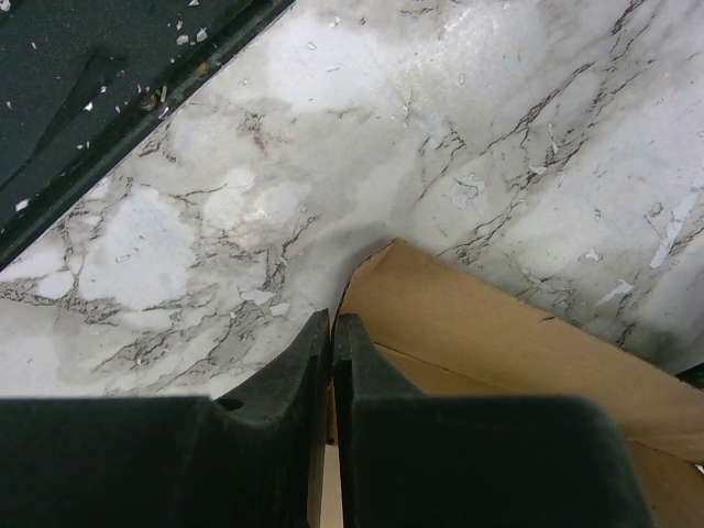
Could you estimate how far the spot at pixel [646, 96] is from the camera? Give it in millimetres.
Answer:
157 millimetres
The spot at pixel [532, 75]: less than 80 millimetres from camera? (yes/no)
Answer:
No
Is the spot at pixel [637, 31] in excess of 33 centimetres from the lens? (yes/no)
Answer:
No
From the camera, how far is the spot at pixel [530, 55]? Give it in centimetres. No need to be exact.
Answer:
15 centimetres
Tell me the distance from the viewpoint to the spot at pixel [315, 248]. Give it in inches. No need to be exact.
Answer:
7 inches
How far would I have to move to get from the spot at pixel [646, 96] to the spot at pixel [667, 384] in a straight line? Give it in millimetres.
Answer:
131 millimetres
